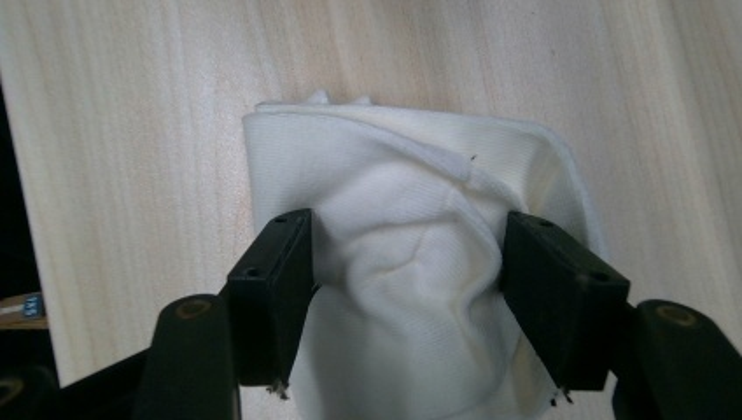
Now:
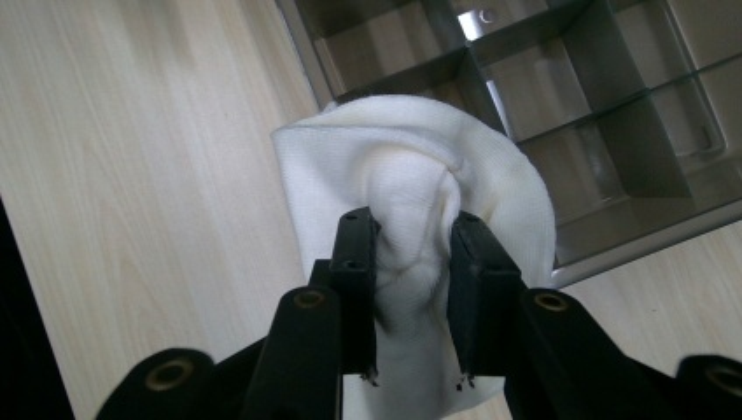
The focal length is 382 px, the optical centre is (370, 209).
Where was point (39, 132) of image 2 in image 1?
[121, 25]
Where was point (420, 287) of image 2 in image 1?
moved
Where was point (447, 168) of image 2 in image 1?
moved
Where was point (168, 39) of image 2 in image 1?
out of view
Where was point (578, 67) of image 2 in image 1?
out of view
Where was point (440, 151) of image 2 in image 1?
moved
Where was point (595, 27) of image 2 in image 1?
out of view
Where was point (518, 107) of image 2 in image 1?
out of view
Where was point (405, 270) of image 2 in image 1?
moved
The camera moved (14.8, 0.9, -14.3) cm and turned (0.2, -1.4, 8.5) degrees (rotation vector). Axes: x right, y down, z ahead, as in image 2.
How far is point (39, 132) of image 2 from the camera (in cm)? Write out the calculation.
Same point in image 1: (121, 25)
Lens distortion: small
Without the rotation = (121, 25) rotated by (-0.2, 1.4, -8.5) degrees = (111, 67)
Shift in x = 111 − 39 = 72 px
Pixels from centre = 111 − 370 = -259 px
Depth = (focal length × move right − pixels from centre × move ahead) ÷ shift = (382 × 14.8 − (-259) × (-14.3)) ÷ 72 = (5653.6 − 3703.7) ÷ 72 = 1949.9 ÷ 72 = 27.1 cm
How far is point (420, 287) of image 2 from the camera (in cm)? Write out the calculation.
Same point in image 1: it moved, so can't triangulate
Depth by eye ≈ 9.1 cm
